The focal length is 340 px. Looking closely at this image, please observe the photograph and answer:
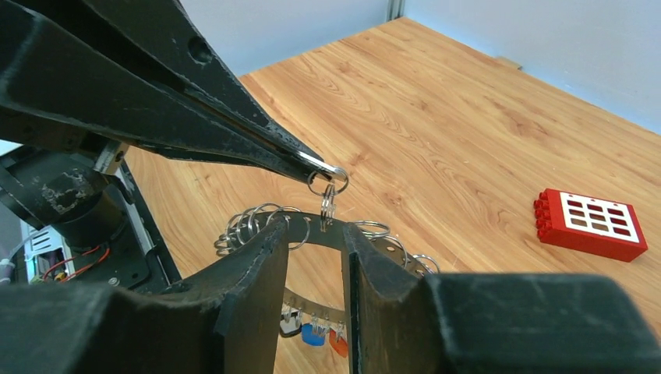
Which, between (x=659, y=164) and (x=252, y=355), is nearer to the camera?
(x=252, y=355)

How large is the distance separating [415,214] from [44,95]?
402 millimetres

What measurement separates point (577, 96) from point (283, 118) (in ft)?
1.76

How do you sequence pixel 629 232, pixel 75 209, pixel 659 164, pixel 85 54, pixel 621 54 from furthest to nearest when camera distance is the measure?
1. pixel 621 54
2. pixel 659 164
3. pixel 629 232
4. pixel 75 209
5. pixel 85 54

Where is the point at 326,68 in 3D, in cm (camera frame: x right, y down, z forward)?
(-0.2, -23.5, 67.2)

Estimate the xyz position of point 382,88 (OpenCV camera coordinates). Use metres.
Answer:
(0.103, -0.180, 0.622)

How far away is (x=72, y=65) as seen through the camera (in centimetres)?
8.0

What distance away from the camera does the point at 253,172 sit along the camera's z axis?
485mm

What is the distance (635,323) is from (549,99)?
69.2 centimetres

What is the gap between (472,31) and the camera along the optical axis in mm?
722

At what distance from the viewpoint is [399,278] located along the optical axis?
81 mm

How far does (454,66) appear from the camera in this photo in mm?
669

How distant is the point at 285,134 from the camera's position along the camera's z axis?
143 mm

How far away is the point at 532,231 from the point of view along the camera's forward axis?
0.41m

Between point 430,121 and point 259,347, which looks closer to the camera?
point 259,347

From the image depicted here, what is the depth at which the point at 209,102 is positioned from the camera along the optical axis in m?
0.12

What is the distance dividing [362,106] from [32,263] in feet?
1.67

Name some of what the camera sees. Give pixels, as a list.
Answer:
- keyring [312,231]
- small split ring [327,180]
